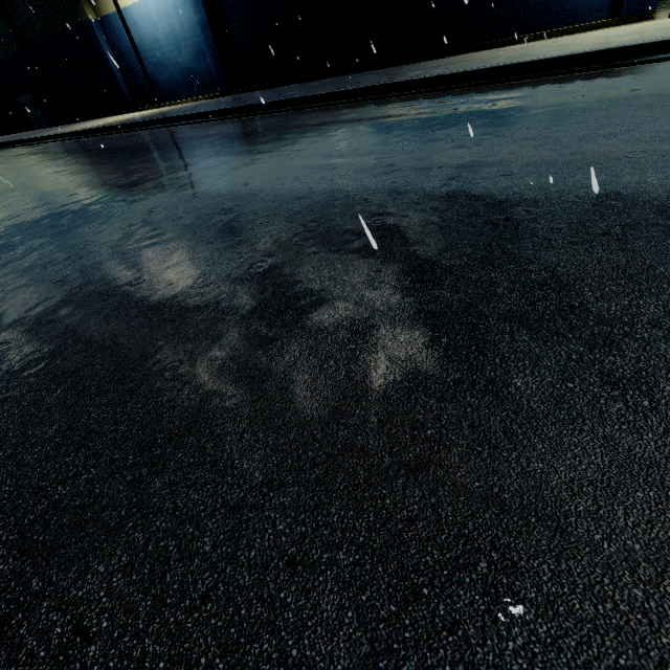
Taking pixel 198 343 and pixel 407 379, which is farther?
pixel 198 343

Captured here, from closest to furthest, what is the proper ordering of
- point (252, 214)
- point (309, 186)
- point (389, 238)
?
point (389, 238)
point (252, 214)
point (309, 186)

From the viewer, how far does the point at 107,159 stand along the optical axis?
892 centimetres

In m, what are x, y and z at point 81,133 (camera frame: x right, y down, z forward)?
(-12.41, -9.85, 16.38)

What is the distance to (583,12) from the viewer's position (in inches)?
493

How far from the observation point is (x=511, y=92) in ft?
21.0

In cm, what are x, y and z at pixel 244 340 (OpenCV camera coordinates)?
(-54, 3, 199)

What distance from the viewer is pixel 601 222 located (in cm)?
231

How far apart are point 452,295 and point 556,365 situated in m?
0.68

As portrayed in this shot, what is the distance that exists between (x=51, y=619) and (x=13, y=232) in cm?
578

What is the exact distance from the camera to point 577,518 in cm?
103

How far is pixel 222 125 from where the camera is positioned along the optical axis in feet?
34.1

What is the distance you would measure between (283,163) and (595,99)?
184 inches

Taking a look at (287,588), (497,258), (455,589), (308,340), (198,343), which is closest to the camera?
(455,589)

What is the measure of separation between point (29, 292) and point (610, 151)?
18.6ft

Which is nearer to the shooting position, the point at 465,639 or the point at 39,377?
the point at 465,639

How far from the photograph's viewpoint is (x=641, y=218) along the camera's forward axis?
226cm

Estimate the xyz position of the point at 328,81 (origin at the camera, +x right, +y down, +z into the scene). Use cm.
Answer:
(-27, -1004, 1324)

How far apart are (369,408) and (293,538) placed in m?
0.58

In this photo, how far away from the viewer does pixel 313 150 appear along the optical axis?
218 inches

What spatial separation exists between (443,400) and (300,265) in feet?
5.19

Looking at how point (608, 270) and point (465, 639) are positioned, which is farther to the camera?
point (608, 270)

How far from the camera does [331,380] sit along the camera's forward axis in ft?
5.36
